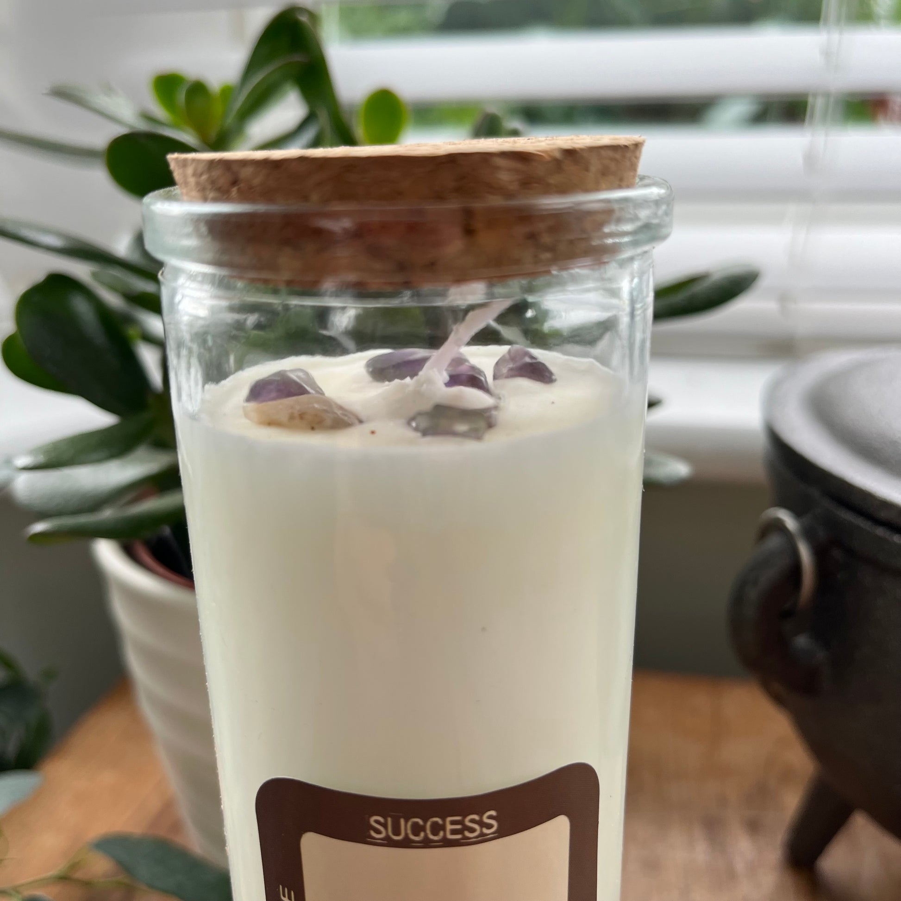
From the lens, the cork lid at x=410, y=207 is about 176 millimetres away.
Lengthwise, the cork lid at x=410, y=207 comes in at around 58 millimetres.
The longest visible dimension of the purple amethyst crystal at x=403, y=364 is 14 millimetres.
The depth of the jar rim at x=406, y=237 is 178 millimetres.
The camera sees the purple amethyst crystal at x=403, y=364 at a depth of 195 millimetres.
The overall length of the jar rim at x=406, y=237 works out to 69 millimetres.
